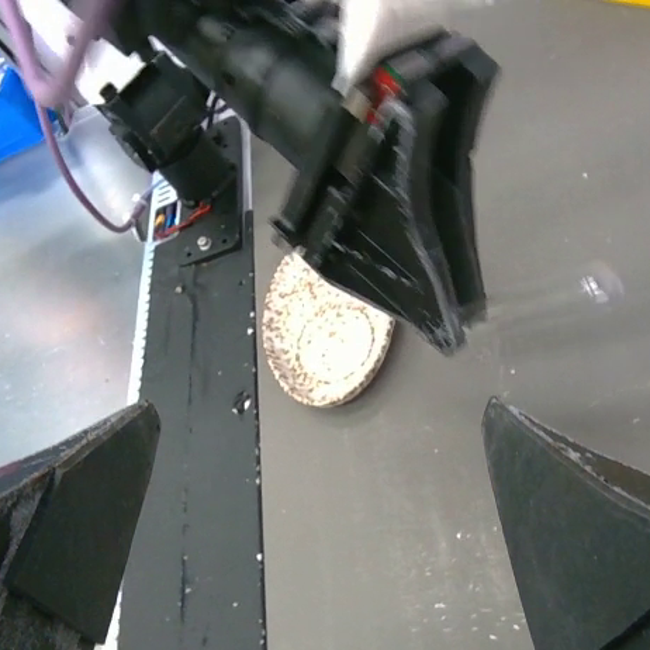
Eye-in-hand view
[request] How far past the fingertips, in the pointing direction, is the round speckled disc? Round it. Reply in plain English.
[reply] Approximately 8 in.
